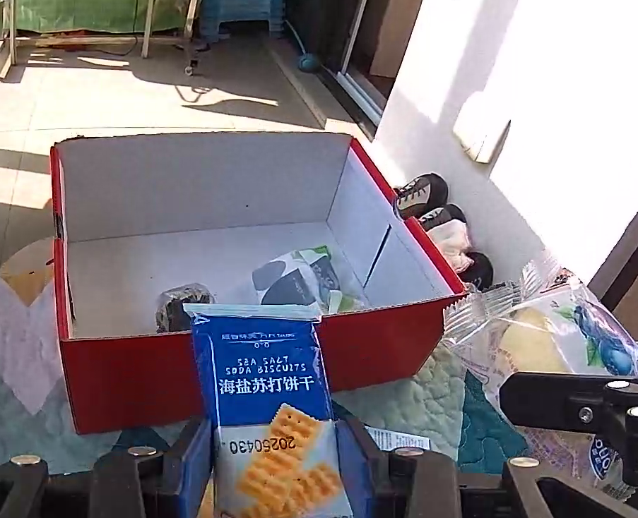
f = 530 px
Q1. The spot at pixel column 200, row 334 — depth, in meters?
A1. 0.163 m, roughly.

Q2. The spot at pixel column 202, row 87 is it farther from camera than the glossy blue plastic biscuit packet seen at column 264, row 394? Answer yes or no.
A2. yes

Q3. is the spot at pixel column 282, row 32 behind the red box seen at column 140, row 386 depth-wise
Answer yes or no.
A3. yes

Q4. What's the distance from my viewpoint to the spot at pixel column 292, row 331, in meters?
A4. Approximately 0.170 m.

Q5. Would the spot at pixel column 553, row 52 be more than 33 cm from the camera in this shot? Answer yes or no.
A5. yes

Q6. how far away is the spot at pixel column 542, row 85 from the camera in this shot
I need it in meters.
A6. It's 0.826 m away.

